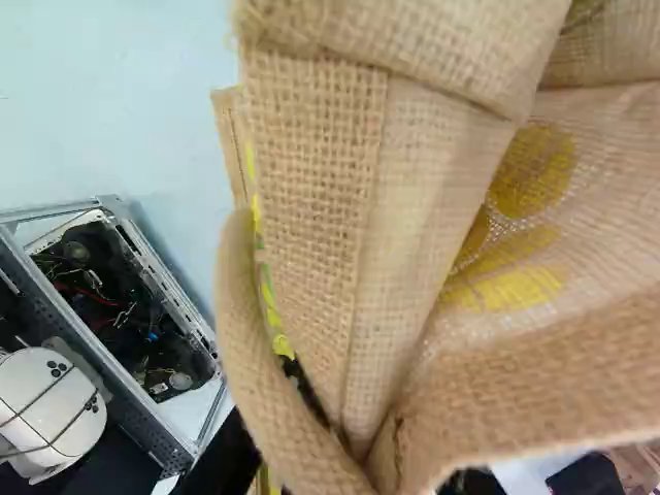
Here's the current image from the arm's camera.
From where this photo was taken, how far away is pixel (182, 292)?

63.7 cm.

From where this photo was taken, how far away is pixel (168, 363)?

60.5 cm.

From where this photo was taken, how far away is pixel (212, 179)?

61.8 cm.

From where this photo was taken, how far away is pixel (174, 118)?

56.5 cm.

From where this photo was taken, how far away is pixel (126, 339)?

55.7 cm.

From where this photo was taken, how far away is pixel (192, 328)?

64.5 cm.

